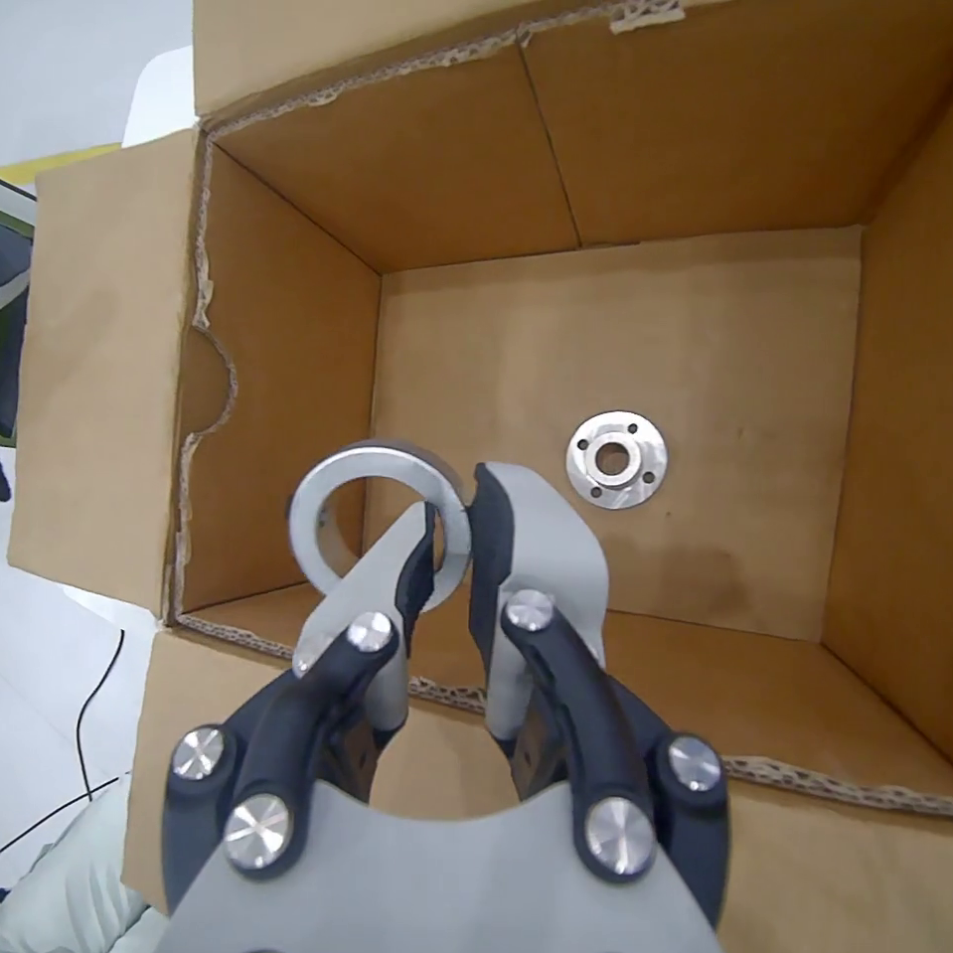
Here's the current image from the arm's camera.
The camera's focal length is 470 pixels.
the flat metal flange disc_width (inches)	2.3
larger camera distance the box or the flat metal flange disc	flat metal flange disc
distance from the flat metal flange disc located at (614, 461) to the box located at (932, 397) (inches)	5.8
